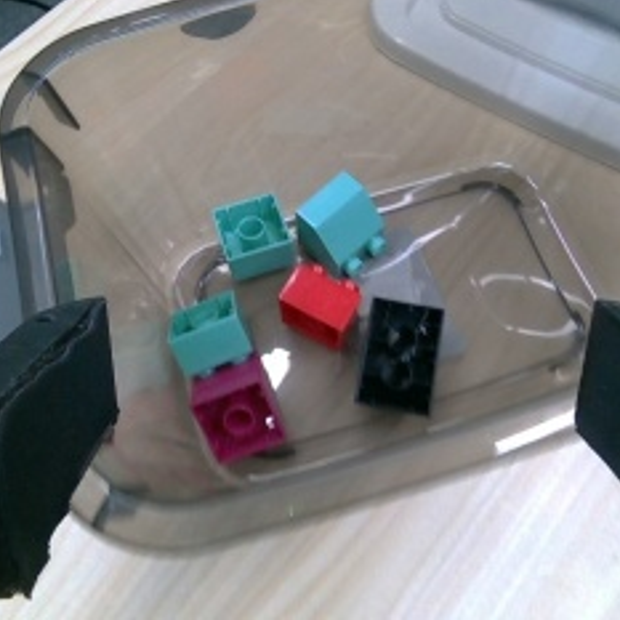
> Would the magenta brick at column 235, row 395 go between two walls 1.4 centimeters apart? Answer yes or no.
no
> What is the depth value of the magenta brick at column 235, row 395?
9.6 inches
